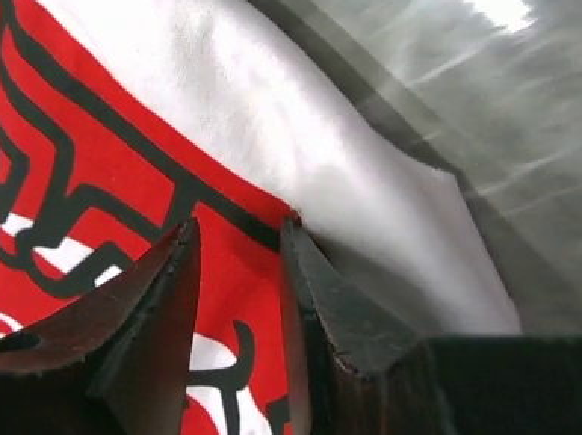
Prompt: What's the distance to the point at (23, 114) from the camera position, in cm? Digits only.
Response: 19.5

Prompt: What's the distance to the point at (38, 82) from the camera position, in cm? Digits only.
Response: 18.6

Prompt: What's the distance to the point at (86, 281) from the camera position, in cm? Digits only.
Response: 20.3

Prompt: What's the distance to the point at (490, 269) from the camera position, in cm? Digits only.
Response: 12.1

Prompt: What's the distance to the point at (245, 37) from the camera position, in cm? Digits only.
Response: 13.0

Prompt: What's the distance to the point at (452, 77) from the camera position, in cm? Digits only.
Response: 11.1

